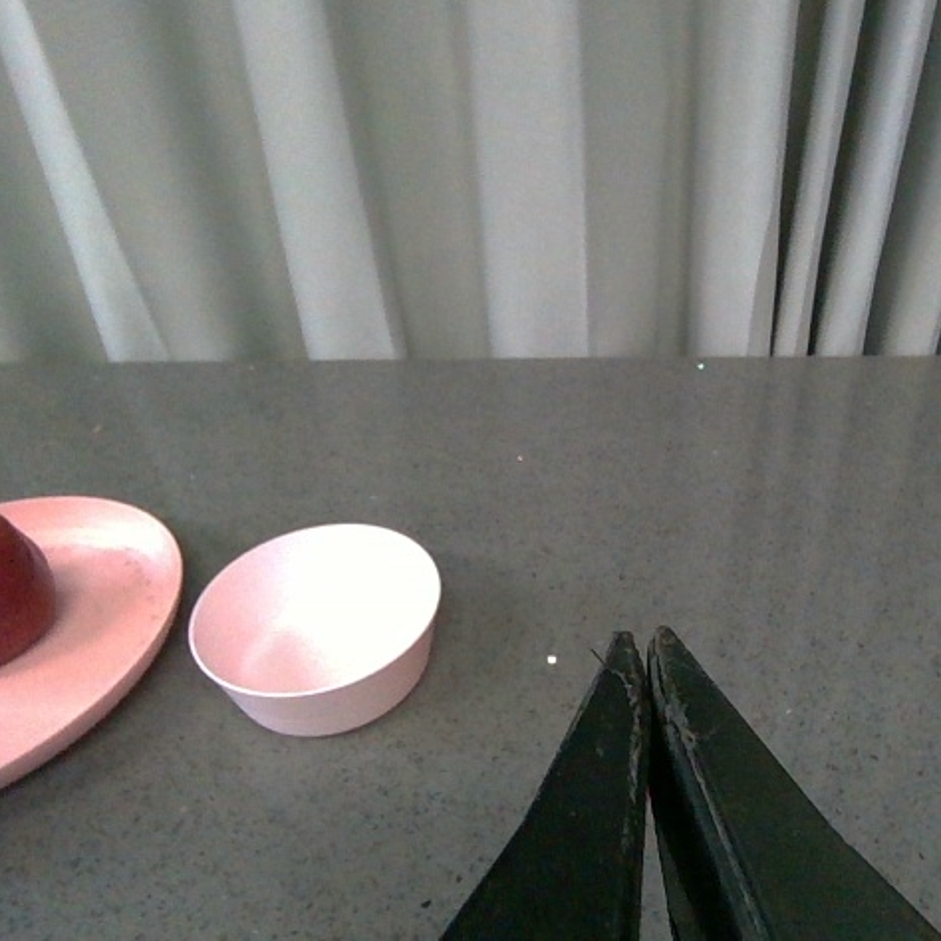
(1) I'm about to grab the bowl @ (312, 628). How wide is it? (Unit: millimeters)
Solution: The bowl @ (312, 628) is roughly 121 millimeters across.
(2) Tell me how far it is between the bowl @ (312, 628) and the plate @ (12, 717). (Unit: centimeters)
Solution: The actual distance between the bowl @ (312, 628) and the plate @ (12, 717) is close to 14.4 centimeters.
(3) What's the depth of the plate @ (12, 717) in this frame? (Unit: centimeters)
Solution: The range from the camera to the plate @ (12, 717) is 38.3 centimeters.
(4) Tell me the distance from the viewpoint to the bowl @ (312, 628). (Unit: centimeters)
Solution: From where the picture was taken, the bowl @ (312, 628) is about 43.3 centimeters away.
